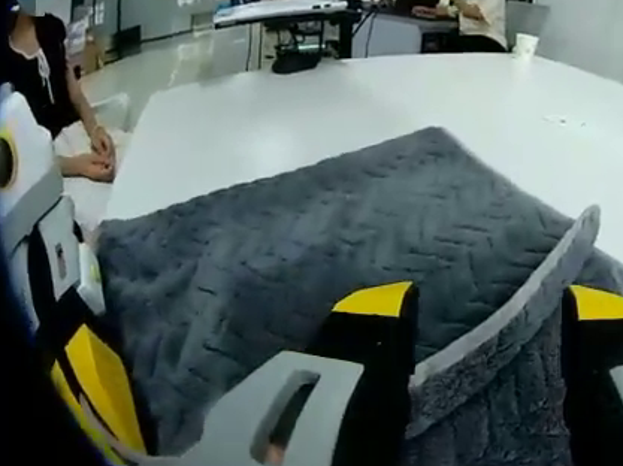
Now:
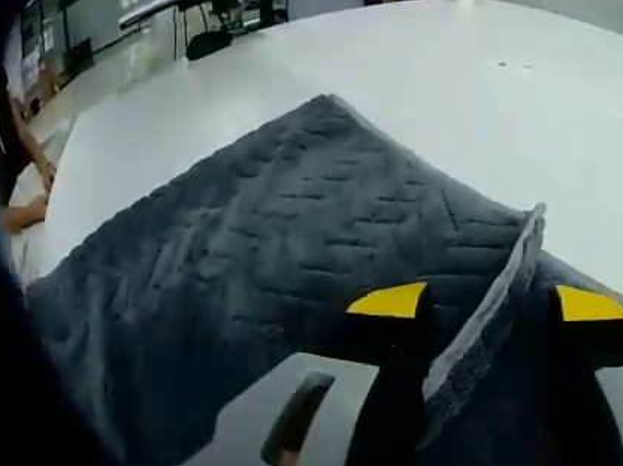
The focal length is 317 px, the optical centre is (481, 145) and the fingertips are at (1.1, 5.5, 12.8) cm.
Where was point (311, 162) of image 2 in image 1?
[430, 174]
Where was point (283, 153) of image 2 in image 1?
[406, 164]
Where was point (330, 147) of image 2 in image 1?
[444, 166]
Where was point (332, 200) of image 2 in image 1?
[453, 202]
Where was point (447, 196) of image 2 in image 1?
[538, 208]
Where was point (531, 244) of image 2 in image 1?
[578, 242]
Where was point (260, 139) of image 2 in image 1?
[383, 151]
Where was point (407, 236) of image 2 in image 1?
[513, 228]
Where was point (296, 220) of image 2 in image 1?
[428, 211]
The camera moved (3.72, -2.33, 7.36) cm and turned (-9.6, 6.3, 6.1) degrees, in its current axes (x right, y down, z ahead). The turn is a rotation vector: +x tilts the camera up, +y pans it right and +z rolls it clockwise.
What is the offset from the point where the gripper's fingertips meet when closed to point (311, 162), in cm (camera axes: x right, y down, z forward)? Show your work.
Same point in image 1: (430, 174)
Lens distortion: too large to triangulate
Estimated depth ≈ 17.3 cm
Right of the camera ≈ -10.4 cm
Down from the camera ≈ 1.0 cm
From the fingertips = (right, down, depth) - fingertips = (-10.4, 1.0, 17.3) - (1.1, 5.5, 12.8) = (-11.5, -4.5, 4.5) cm
Is that point where the fingertips would close? no
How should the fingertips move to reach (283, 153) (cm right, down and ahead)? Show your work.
Same point in image 1: (406, 164)
Lens distortion: too large to triangulate
Estimated depth ≈ 17.4 cm
Right of the camera ≈ -12.7 cm
Down from the camera ≈ 0.5 cm
From the fingertips = (right, down, depth) - fingertips = (-12.7, 0.5, 17.4) - (1.1, 5.5, 12.8) = (-13.8, -5.0, 4.6) cm
Is that point where the fingertips would close? no
